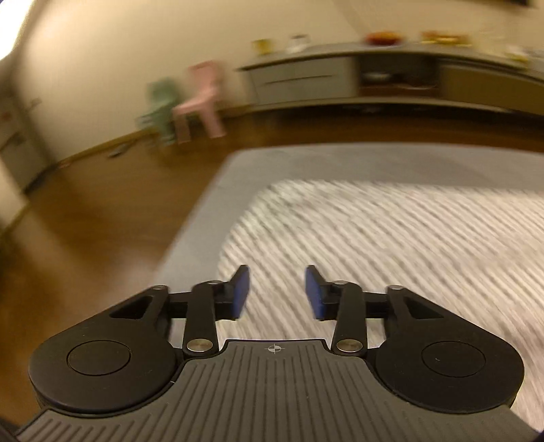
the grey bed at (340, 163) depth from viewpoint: 379 millimeters
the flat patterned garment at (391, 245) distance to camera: 259 millimeters
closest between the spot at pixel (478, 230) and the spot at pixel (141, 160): the spot at pixel (478, 230)
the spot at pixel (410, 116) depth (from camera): 1363 millimeters
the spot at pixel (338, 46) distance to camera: 1263 millimeters
